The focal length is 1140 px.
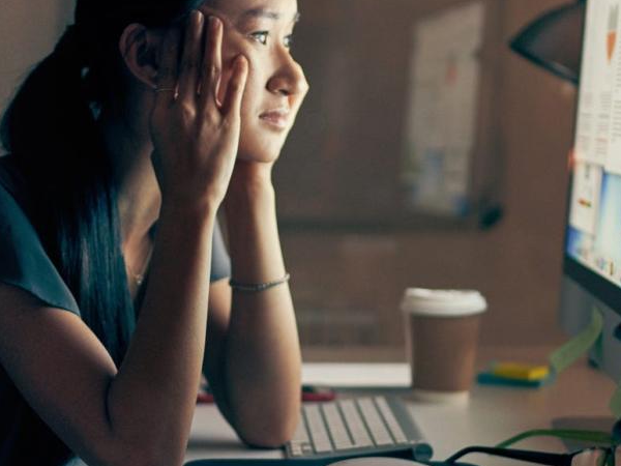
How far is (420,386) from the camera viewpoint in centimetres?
143

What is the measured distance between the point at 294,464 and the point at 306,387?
15.6 inches

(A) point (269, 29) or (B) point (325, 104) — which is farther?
(B) point (325, 104)

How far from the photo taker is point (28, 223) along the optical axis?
3.51ft

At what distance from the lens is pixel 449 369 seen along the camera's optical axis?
55.8 inches

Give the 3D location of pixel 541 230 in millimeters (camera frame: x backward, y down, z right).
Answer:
(-2775, -7, 552)

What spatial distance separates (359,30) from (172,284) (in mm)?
1770

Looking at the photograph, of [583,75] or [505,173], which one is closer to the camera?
[583,75]

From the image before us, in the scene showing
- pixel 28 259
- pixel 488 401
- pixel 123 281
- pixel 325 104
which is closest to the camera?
pixel 28 259

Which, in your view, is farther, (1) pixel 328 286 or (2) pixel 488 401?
(1) pixel 328 286

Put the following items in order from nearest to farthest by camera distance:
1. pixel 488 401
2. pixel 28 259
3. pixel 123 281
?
pixel 28 259, pixel 123 281, pixel 488 401

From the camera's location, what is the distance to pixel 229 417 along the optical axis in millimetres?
1209

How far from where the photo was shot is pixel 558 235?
277cm

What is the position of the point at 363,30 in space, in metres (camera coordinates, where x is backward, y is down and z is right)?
(-2.68, -0.47, 0.12)

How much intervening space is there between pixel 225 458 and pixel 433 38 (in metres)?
1.77

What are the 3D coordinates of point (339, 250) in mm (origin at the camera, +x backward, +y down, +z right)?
(-2716, 40, 69)

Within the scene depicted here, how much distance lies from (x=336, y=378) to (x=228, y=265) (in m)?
0.27

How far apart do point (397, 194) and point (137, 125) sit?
155 cm

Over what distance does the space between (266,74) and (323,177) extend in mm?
1523

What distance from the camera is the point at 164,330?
38.7 inches

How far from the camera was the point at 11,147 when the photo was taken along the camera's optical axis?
1.20 metres

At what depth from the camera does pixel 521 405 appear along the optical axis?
1.41m

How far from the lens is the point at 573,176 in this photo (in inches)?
58.1
